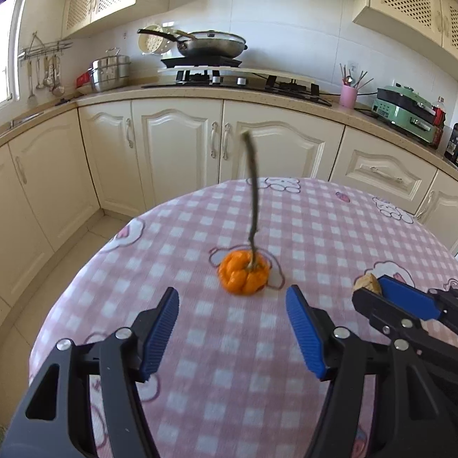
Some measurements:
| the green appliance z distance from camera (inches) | 21 |
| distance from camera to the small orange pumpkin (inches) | 6 |
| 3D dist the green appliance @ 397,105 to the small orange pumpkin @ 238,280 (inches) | 36 |
